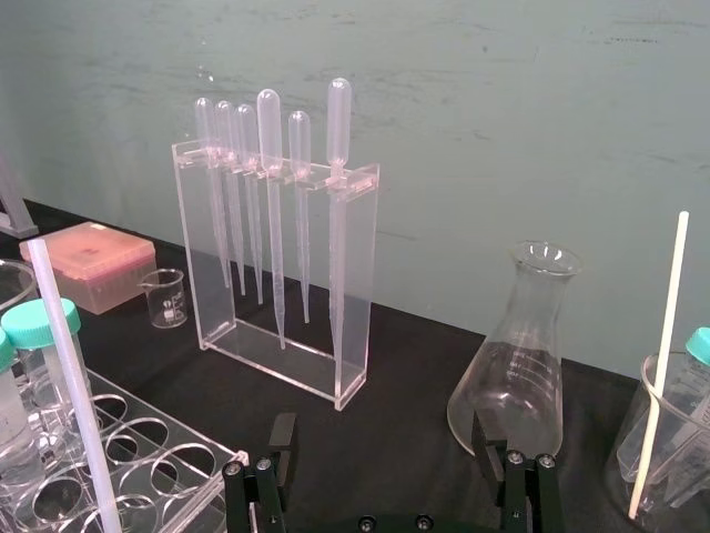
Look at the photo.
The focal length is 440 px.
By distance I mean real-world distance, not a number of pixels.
Prompt: The spot at 650,63 is how far from the spot at 534,17?
Response: Roughly 0.146 m

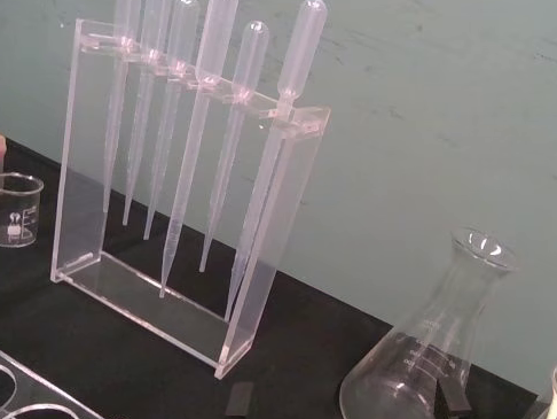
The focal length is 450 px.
Prompt: The spot at 543,28 is how far from the spot at 295,247?
Response: Roughly 0.457 m

